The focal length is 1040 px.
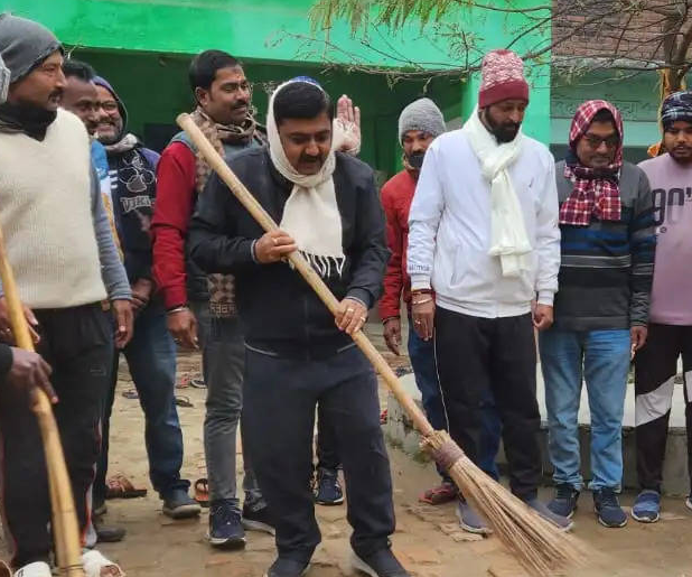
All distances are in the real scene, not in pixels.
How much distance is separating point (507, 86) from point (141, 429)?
406 centimetres

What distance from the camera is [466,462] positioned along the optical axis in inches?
145

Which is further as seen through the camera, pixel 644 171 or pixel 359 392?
pixel 644 171

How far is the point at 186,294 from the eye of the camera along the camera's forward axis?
4769 mm

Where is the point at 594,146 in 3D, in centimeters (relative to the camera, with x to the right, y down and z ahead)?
(116, -66, 484)

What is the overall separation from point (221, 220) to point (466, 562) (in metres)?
1.73

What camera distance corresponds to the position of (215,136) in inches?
183

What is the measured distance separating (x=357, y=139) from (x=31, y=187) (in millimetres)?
1953

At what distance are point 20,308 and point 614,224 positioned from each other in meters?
2.74

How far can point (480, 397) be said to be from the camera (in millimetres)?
4581

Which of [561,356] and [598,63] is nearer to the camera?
[561,356]

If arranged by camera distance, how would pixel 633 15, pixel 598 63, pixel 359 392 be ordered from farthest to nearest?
pixel 598 63, pixel 633 15, pixel 359 392

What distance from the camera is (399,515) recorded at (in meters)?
5.09

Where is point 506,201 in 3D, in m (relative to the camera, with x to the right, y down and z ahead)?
(0.71, -0.38, 4.58)

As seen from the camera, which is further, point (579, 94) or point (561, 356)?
point (579, 94)

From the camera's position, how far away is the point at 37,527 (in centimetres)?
408

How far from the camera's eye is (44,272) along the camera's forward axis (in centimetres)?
400

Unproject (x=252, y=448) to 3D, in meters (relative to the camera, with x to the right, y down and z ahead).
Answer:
(-0.36, 0.62, 4.03)

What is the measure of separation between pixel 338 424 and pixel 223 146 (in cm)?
142

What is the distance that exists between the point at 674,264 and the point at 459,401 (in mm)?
1275

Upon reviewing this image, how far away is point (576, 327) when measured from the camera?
4.81m

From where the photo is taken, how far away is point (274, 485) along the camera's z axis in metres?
4.02

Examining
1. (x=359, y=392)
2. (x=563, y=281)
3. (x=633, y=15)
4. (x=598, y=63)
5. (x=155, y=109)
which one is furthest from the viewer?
(x=155, y=109)
